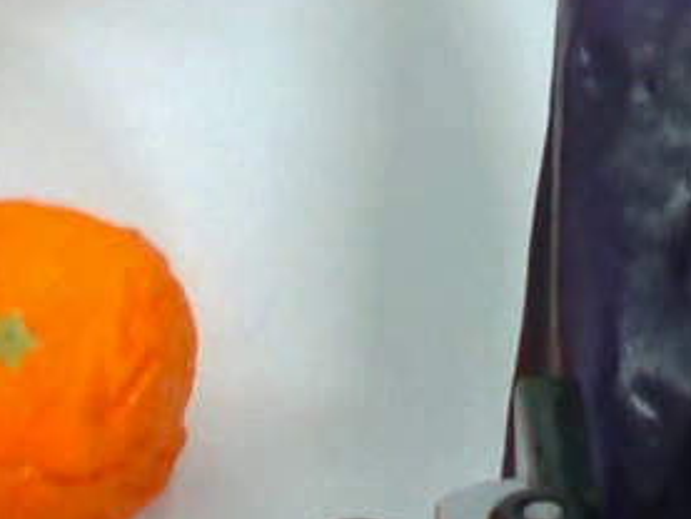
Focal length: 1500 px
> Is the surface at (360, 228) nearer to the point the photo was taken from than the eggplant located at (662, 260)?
No.
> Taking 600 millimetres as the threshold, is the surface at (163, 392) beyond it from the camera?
No.
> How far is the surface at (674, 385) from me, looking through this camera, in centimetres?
About 18.3 centimetres.
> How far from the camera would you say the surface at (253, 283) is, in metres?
About 0.281 metres.
